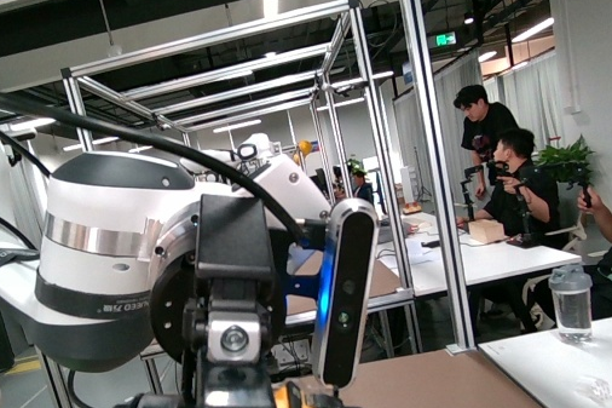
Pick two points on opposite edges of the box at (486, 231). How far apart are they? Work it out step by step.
Actual span ~ 18.6 cm
Opposite edges: (469, 231), (503, 231)
Span in the image = 503 - 469 = 34 px
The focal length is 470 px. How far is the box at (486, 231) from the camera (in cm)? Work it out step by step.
Depth = focal length * actual span / span in the image = 470 * 18.6 / 34 = 257.1 cm
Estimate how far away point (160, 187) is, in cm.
29.3
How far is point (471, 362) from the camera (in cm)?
121.1
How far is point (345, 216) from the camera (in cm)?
19.0
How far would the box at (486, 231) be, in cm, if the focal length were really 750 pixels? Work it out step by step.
Depth = focal length * actual span / span in the image = 750 * 18.6 / 34 = 410.3 cm
